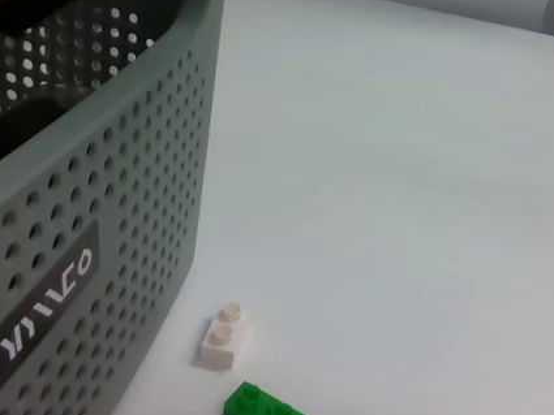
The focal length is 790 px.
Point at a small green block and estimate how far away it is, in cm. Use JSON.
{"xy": [260, 414], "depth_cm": 32.5}
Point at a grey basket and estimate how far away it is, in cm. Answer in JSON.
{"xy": [22, 282], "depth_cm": 21.4}
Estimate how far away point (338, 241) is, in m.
0.446
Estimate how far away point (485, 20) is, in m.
0.819
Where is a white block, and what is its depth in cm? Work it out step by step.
Position in the image: (227, 334)
Edge pixels: (213, 368), (240, 306)
Size in pixels = sqrt((240 - 213)^2 + (368 - 306)^2) = 68 px
Real size ≈ 3.2 cm
Depth = focal length * real size / size in pixels = 790 * 3.2 / 68 = 37.2 cm
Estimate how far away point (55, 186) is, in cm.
21.9
